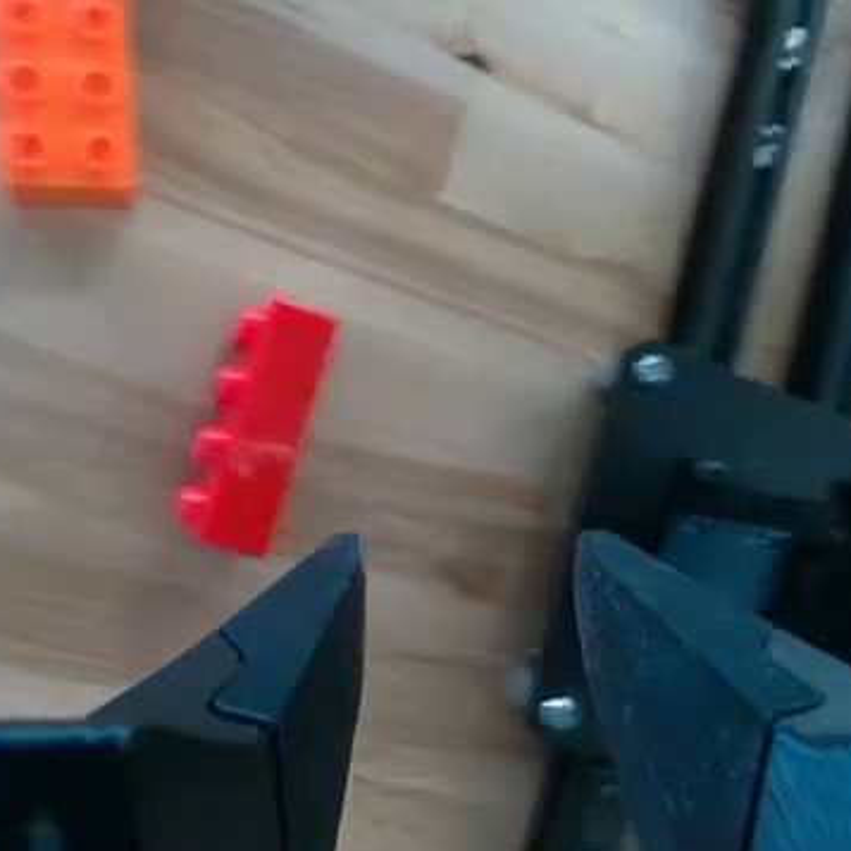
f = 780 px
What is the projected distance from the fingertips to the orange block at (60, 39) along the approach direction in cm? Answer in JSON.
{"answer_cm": 11.4}
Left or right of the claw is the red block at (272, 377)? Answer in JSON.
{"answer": "left"}
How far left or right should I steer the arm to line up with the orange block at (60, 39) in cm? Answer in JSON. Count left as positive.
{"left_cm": 9.6}
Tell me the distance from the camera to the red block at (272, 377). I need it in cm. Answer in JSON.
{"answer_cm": 19.7}
